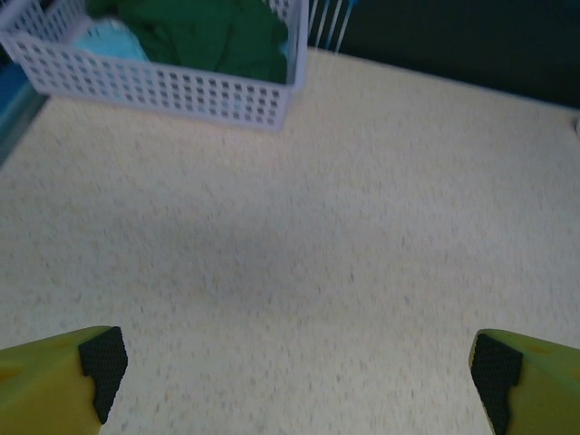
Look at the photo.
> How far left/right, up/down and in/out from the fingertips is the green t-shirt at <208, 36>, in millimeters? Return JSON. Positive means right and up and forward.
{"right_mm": -111, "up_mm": 75, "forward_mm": 425}
